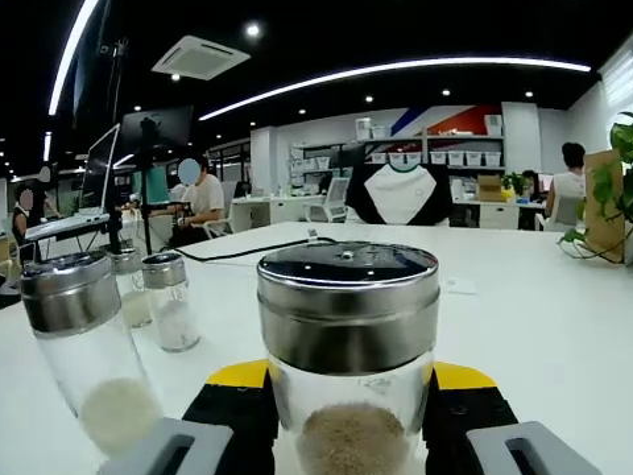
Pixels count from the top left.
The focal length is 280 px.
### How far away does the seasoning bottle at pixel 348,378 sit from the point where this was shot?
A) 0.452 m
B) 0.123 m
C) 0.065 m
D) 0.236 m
C

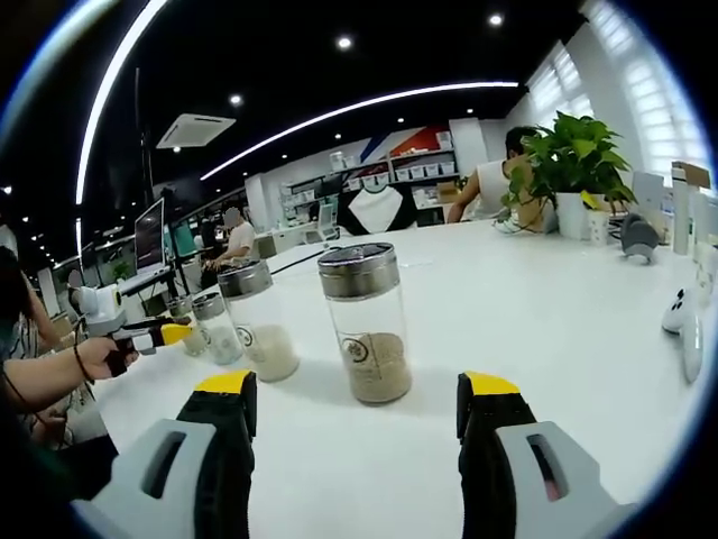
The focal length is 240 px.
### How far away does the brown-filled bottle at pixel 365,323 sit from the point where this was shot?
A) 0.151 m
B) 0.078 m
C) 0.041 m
A

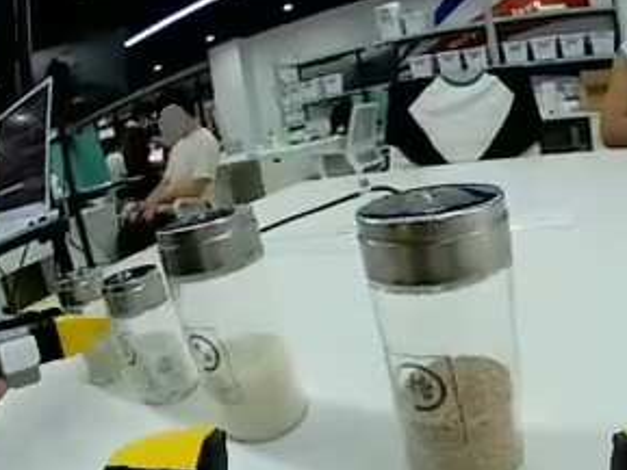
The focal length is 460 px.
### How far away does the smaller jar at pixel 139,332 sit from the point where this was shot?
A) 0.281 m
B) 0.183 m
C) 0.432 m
A

